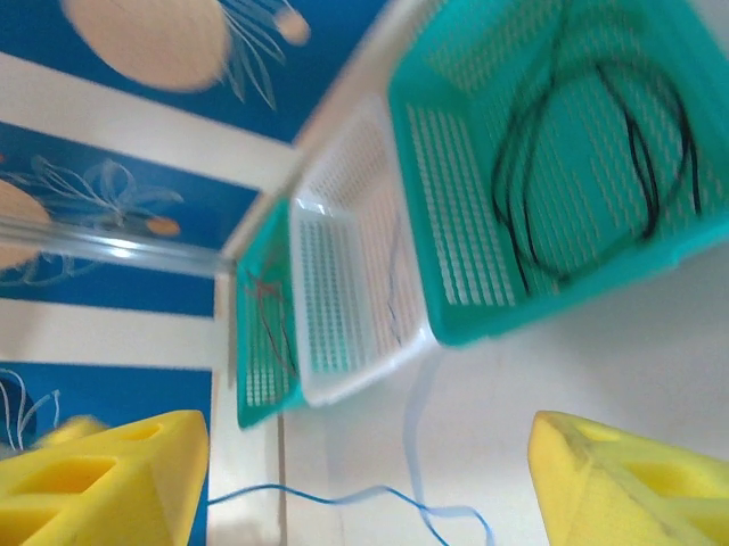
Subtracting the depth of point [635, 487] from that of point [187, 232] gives 84.0cm.
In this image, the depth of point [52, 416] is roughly 73.3cm.
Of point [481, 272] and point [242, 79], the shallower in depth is point [481, 272].
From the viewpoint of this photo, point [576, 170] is 41.6cm away.
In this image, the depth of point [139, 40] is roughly 52.0cm.
